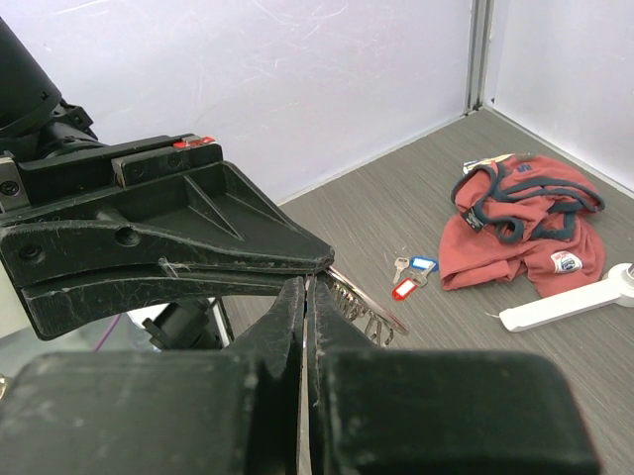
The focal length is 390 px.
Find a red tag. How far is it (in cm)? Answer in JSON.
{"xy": [406, 287], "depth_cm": 63.6}
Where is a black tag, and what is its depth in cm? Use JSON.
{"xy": [470, 217], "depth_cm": 61.1}
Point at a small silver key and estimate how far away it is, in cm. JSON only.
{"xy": [401, 262], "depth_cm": 67.1}
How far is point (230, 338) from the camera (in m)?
0.653
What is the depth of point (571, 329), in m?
0.537
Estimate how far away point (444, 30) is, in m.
0.781
